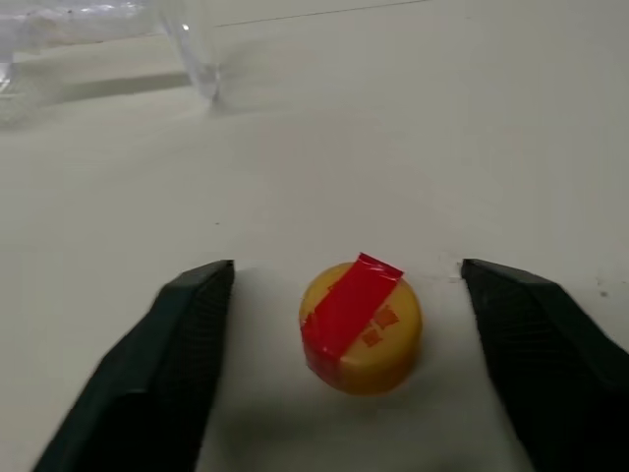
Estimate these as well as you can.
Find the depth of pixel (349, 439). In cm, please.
approximately 8.3 centimetres
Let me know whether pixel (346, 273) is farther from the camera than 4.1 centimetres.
yes
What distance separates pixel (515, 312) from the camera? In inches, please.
approximately 2.9 inches
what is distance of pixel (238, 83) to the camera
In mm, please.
approximately 168 millimetres
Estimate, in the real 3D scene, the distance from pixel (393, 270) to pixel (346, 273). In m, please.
approximately 0.011 metres
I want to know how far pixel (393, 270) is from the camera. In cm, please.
approximately 8.7 centimetres
